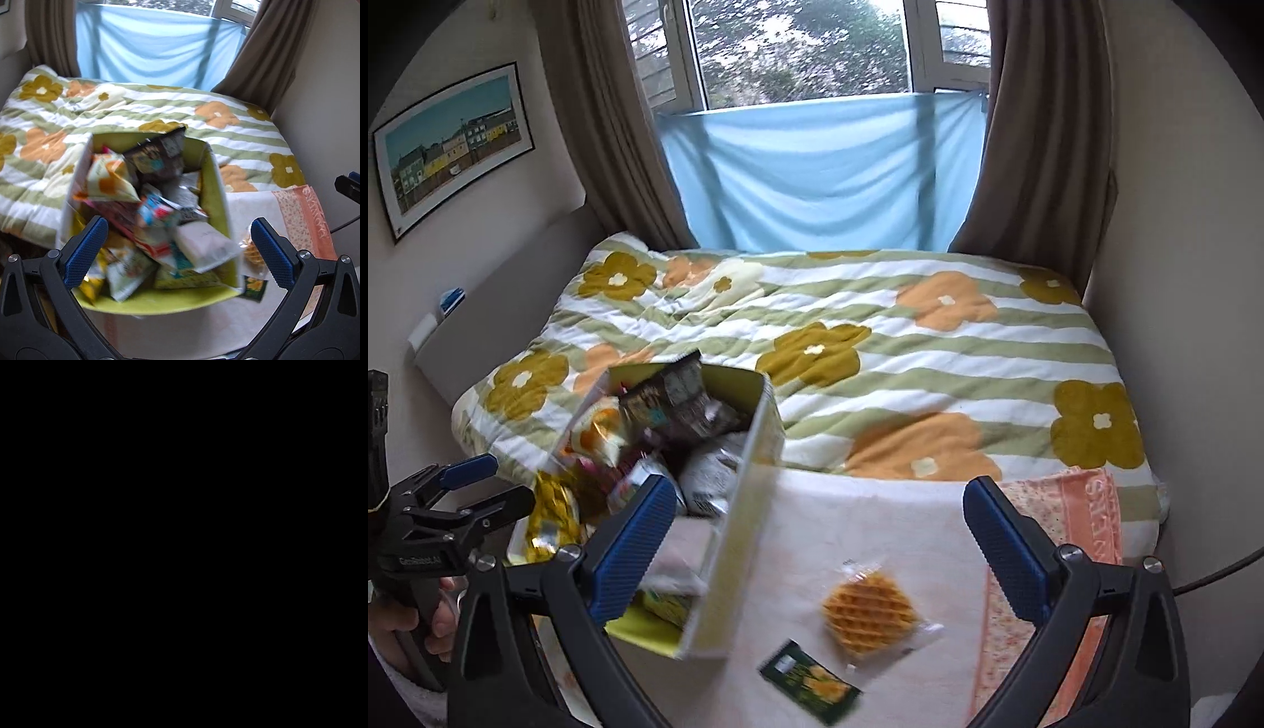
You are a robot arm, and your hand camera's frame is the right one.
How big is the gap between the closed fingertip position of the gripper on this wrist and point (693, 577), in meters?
0.173

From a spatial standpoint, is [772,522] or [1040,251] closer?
[772,522]

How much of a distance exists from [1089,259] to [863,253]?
33.50 inches

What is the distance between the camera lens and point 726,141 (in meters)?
1.139

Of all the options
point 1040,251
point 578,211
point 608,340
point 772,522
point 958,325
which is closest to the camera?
point 772,522

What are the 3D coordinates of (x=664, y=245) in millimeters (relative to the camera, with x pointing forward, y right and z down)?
(1380, -688, -623)

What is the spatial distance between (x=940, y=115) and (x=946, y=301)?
0.761 m

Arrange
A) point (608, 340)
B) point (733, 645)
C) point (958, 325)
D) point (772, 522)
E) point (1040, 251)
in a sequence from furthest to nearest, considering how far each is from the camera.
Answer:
point (1040, 251) → point (608, 340) → point (958, 325) → point (772, 522) → point (733, 645)

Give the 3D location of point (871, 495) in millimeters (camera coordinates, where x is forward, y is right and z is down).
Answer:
(393, 67, 137)

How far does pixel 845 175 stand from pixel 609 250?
0.996 metres

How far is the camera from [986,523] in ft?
0.295

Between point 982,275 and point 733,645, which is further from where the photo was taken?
point 982,275

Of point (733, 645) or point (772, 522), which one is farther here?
point (772, 522)

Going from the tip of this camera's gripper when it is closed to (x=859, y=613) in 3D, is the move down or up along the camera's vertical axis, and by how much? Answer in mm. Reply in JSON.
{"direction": "down", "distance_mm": 187}

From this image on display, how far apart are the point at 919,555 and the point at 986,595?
93mm

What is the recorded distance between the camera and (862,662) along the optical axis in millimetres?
256

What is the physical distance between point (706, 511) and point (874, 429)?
1.321ft

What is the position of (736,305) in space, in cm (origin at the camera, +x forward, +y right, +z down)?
(103.1, -24.6, -23.5)

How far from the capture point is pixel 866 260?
1076 millimetres

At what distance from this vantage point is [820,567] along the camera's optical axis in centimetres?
33.7

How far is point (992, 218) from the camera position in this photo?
3.303 ft

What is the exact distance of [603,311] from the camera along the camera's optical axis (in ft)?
3.203

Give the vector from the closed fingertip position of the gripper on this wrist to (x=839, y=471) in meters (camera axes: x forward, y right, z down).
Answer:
(0.493, 0.043, 0.130)

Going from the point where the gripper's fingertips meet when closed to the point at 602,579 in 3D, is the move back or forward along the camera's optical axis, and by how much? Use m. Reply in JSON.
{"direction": "back", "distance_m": 0.068}

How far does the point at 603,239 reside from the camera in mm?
1257

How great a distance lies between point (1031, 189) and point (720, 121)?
4.020 feet

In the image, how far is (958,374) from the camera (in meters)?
0.729
